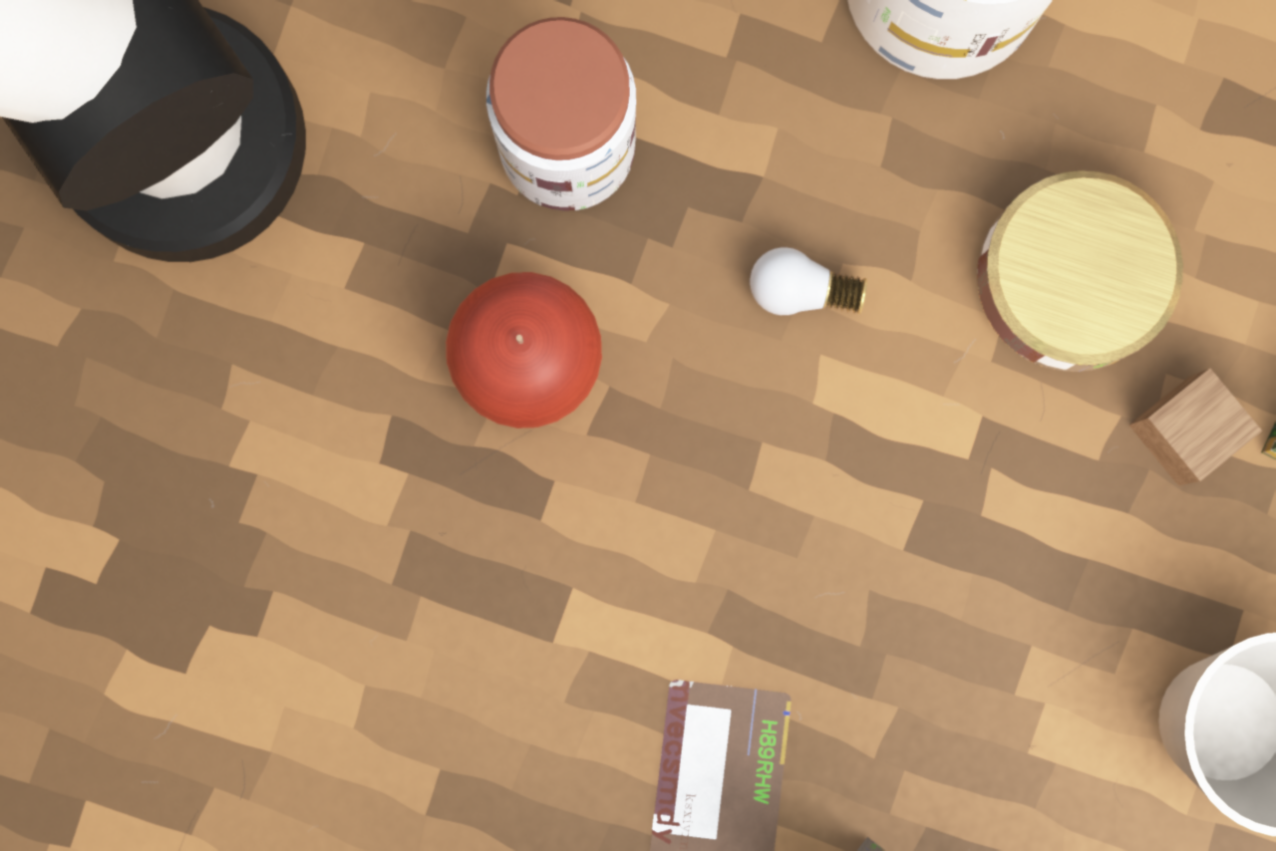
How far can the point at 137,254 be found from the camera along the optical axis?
915 millimetres

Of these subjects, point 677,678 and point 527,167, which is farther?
point 677,678

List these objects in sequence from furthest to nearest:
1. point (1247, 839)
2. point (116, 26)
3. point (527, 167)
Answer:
point (1247, 839) > point (527, 167) > point (116, 26)

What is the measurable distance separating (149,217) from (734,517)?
0.286m

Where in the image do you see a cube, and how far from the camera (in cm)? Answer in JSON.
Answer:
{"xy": [1195, 427], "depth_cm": 87.5}

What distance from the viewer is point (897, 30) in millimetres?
874

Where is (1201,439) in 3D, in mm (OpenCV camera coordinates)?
(242, 6, 875)

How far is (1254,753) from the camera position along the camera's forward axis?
0.894 m

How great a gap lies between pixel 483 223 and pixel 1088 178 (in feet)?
0.875

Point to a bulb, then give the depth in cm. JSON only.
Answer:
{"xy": [802, 284], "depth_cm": 88.8}

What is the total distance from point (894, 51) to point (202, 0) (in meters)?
0.313

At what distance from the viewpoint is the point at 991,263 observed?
88.4 cm

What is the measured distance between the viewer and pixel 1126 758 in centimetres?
89.7

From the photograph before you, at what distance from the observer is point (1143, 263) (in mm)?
881

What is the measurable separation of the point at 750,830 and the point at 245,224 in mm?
343

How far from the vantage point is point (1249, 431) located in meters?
0.875

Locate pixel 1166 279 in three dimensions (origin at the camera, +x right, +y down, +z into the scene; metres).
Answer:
(0.228, -0.063, 0.881)

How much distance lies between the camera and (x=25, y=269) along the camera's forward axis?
3.000 ft

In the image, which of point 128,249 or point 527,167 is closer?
point 527,167
